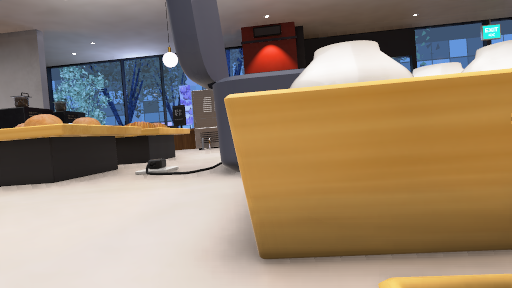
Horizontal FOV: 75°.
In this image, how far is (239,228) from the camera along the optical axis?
0.277 metres

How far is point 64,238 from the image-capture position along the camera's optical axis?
0.948 feet

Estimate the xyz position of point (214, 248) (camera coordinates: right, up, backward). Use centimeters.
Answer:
(-2.9, -7.2, -23.2)

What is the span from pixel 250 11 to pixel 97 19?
2.036m

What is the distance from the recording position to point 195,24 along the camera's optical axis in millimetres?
678

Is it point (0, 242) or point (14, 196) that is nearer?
point (0, 242)

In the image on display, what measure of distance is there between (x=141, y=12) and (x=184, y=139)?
1.731 metres

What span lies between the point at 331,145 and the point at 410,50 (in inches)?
257.92

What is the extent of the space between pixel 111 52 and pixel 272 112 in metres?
6.637

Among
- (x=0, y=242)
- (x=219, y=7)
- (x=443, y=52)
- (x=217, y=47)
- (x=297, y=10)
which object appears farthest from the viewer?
(x=443, y=52)

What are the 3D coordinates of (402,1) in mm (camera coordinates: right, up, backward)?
(2035, 1979, -4669)

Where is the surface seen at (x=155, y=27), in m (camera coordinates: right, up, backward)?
(-1.476, 1.711, -4.936)

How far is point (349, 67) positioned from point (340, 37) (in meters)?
6.278

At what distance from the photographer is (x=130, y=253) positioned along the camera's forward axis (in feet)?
0.772

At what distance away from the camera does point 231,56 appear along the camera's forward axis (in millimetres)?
11893

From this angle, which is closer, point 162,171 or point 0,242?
point 0,242

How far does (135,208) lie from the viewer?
400mm

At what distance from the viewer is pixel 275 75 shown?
660 millimetres

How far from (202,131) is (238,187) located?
195.0 centimetres

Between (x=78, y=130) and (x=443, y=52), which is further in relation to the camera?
(x=443, y=52)

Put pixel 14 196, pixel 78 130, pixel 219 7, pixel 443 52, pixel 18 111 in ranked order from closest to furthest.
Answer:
pixel 14 196 < pixel 78 130 < pixel 18 111 < pixel 219 7 < pixel 443 52

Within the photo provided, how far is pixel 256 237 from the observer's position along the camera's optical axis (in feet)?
0.661

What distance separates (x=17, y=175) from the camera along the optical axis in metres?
0.808
